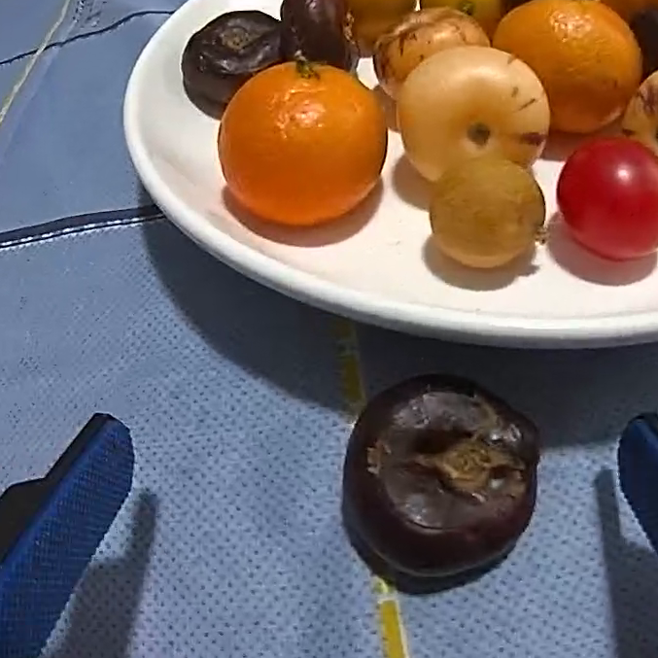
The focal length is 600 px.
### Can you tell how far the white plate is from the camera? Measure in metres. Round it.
0.15 m

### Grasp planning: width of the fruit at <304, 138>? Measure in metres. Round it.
0.04 m

